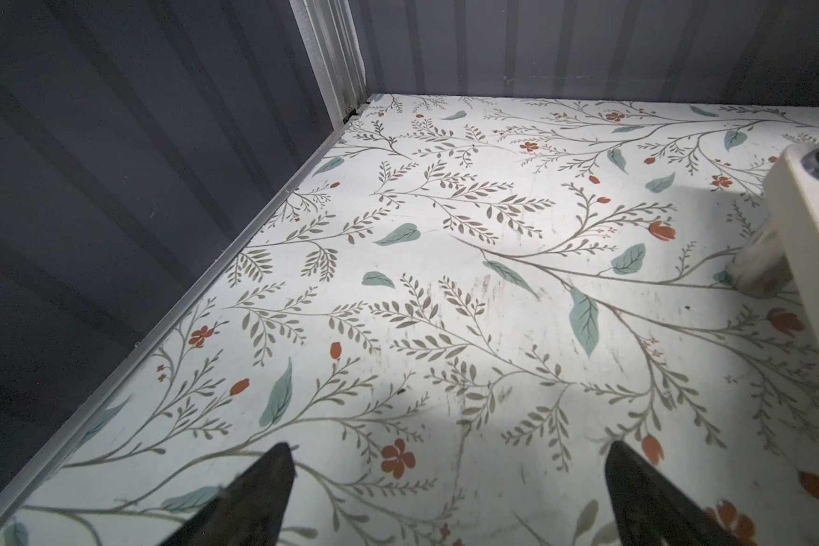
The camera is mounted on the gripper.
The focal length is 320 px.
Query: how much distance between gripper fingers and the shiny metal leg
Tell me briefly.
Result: roughly 18.1 centimeters
